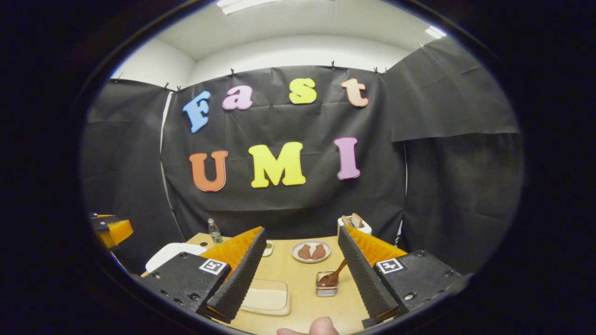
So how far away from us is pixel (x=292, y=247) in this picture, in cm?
69.0
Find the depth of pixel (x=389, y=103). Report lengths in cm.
102.5
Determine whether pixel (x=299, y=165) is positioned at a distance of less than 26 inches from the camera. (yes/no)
No.
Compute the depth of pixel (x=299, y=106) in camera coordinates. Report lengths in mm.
1004
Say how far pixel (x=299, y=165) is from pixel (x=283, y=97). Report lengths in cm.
59.9
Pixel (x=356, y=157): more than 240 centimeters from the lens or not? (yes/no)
No.
